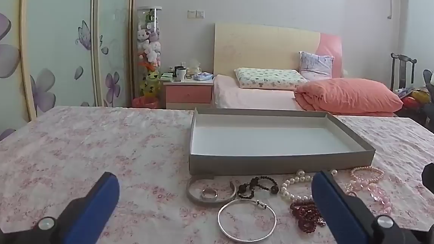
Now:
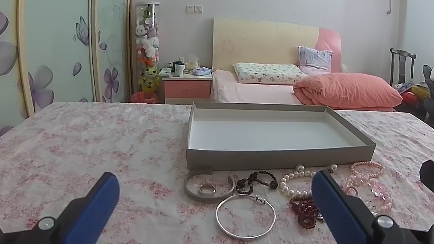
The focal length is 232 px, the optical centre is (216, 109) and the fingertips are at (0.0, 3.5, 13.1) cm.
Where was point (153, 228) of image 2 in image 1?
[155, 232]
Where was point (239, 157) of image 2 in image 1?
[240, 162]
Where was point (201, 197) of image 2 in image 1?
[204, 201]
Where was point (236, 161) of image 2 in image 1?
[237, 166]
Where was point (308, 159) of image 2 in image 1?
[308, 164]
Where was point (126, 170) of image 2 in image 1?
[129, 174]
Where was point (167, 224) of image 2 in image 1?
[169, 227]
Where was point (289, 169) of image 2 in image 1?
[289, 174]
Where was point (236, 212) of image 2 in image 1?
[238, 216]
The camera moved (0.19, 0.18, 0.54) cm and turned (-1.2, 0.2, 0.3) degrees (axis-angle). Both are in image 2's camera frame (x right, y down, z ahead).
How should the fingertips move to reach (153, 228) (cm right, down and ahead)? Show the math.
Same point in image 1: (155, 232)
Lens distortion: too large to triangulate
Depth ~ 22.1 cm
Right of the camera ~ -6.9 cm
Down from the camera ~ 12.9 cm
From the fingertips = (right, down, depth) - fingertips = (-6.9, 12.9, 22.1) - (0.0, 3.5, 13.1) = (-6.9, 9.4, 9.0) cm
Is that point where the fingertips would close? no
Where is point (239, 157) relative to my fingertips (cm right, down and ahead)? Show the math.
Same point in image 1: (240, 162)
Lens distortion: small
With the camera's turn undone = (240, 162) rotated by (1.2, -0.2, -0.3) degrees = (239, 157)
Shift in x = 239 - 239 = 0 px, too small to triangulate
Depth ~ 32.4 cm
Right of the camera = (x - centre x) * depth / focal length = (239 - 216) * 32.4 / 232 = 3.2 cm
Down from the camera = (y - centre y) * depth / focal length = (157 - 109) * 32.4 / 232 = 6.7 cm
From the fingertips = (right, down, depth) - fingertips = (3.2, 6.7, 32.4) - (0.0, 3.5, 13.1) = (3.2, 3.2, 19.3) cm
Is that point where the fingertips would close? no
